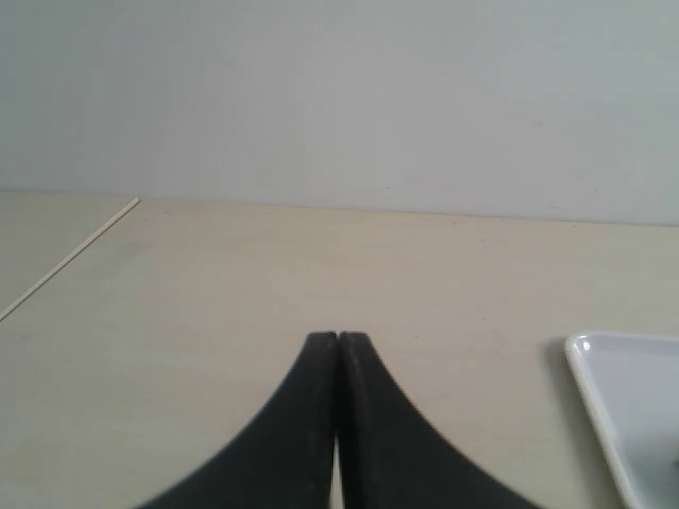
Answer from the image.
How far back from the lens is pixel <328, 56>? Round it. Answer in a sentence. Answer: The range from the camera to pixel <328, 56> is 59 cm.
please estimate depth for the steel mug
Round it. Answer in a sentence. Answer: I'd need a view that shows the steel mug, and this one doesn't.
Where in the image can you see the tray? Answer: <626, 403>
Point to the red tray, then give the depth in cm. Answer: I don't see any red tray in this image.
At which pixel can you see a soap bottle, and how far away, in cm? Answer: I can't answer that: there isn't a soap bottle in the photo.
